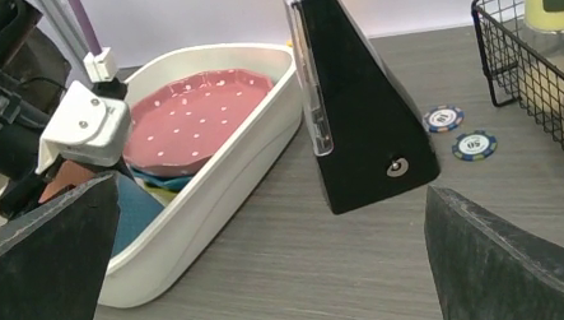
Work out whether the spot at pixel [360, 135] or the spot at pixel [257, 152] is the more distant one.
the spot at pixel [257, 152]
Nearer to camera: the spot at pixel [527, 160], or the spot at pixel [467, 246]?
the spot at pixel [467, 246]
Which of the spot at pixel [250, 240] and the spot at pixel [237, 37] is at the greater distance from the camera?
the spot at pixel [237, 37]
